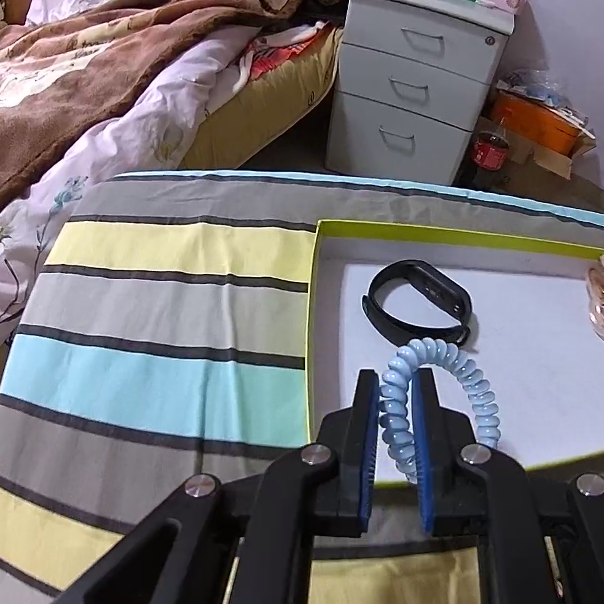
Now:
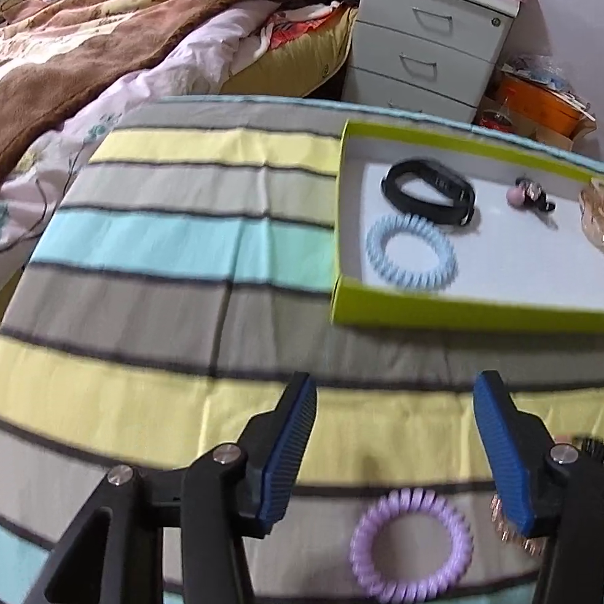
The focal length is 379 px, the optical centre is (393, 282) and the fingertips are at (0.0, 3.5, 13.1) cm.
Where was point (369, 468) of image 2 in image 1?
out of view
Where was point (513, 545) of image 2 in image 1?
out of view
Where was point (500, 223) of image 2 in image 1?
[500, 330]
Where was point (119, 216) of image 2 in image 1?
[79, 346]
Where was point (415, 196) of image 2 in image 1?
[403, 319]
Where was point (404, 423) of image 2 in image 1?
[391, 583]
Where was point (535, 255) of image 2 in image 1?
[538, 366]
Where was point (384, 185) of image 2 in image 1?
[365, 303]
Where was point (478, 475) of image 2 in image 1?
out of view
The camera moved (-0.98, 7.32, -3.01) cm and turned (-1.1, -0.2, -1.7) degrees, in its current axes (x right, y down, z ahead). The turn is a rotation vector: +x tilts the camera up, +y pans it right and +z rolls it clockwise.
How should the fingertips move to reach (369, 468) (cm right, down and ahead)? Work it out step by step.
Same point in image 1: out of view, so can't triangulate
Depth by eye ≈ 15.3 cm
Right of the camera ≈ -1.0 cm
Down from the camera ≈ 8.2 cm
Offset = (right, down, depth) - fingertips = (-1.0, 8.2, 15.3) - (0.0, 3.5, 13.1) = (-1.0, 4.7, 2.2) cm
Between the fingers? no
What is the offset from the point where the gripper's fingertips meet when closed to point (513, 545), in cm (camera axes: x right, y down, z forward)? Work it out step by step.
Same point in image 1: out of view, so can't triangulate
Depth by eye ≈ 14.1 cm
Right of the camera ≈ 5.7 cm
Down from the camera ≈ 12.4 cm
Offset = (right, down, depth) - fingertips = (5.7, 12.4, 14.1) - (0.0, 3.5, 13.1) = (5.7, 8.9, 1.0) cm
Between the fingers? no
